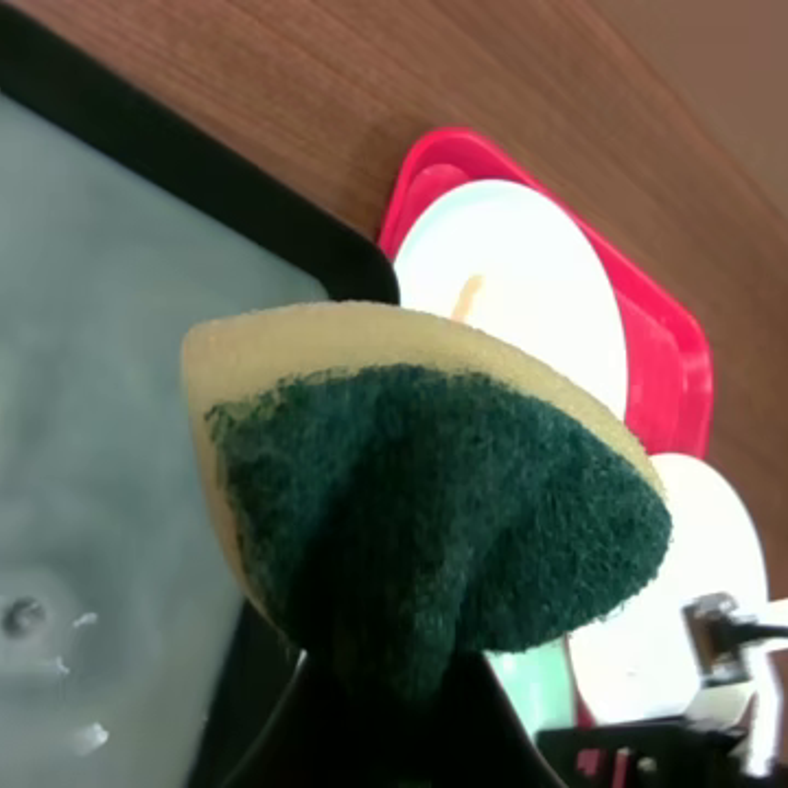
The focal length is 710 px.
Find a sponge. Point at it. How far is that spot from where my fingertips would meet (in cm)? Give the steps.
Where the fingertips would meet: pixel (391, 647), depth ≈ 9.5 cm
Sponge: pixel (438, 515), depth ≈ 7.7 cm
Ahead = object depth - fingertip depth = 7.7 - 9.5 = -1.8 cm
Right of the fingertips ≈ 0.5 cm
Down from the fingertips ≈ -2.1 cm
Total distance = √(ahead² + right² + down²) = √((-1.8)² + 0.5² + (-2.1)²) = 2.8 cm
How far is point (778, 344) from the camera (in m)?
0.614
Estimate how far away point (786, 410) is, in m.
0.615
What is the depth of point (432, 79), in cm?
37.7
